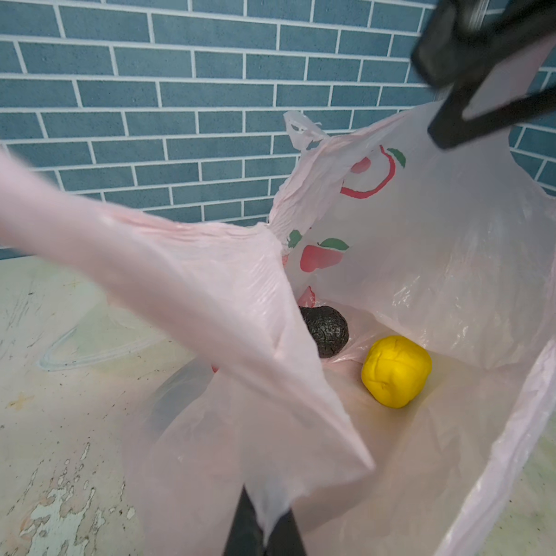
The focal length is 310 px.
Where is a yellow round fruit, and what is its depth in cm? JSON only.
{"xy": [395, 370], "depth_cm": 30.5}
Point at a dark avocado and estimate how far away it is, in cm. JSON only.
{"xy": [326, 330], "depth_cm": 35.5}
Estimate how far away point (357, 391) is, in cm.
35.1
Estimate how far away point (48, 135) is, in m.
0.522
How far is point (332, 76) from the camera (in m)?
0.638
